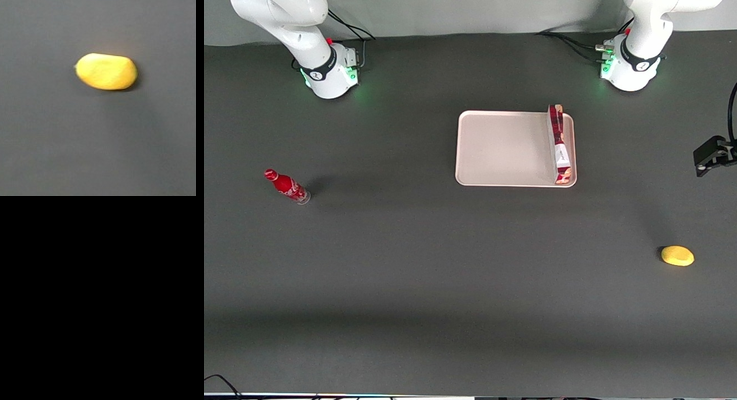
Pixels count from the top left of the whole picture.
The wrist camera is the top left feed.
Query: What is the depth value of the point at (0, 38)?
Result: 62.4 centimeters
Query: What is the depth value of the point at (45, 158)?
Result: 63.1 centimeters
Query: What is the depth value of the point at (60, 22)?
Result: 59.9 centimeters
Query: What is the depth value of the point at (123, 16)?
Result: 57.6 centimeters
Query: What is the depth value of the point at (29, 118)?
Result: 62.9 centimeters
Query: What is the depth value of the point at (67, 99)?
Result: 61.1 centimeters
